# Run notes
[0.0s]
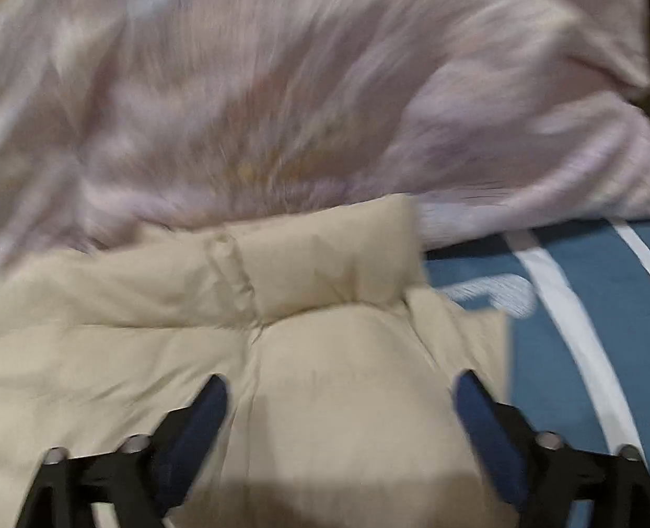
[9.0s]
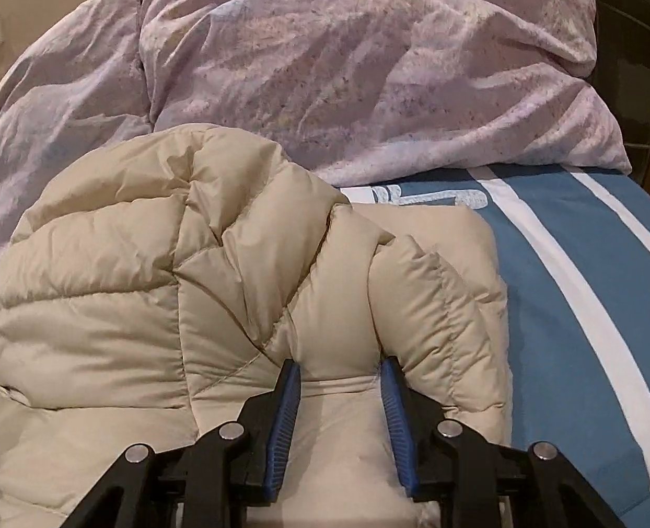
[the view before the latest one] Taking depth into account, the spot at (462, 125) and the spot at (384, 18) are 7 cm apart.
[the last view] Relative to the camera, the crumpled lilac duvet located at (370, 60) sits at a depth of 24 cm.
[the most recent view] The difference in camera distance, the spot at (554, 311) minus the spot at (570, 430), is 5 cm.
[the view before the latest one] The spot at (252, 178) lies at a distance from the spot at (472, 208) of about 13 cm.
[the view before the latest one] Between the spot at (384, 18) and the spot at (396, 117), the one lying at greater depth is the spot at (396, 117).
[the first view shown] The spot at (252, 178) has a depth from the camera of 18 cm.
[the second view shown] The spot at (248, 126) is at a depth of 29 cm.
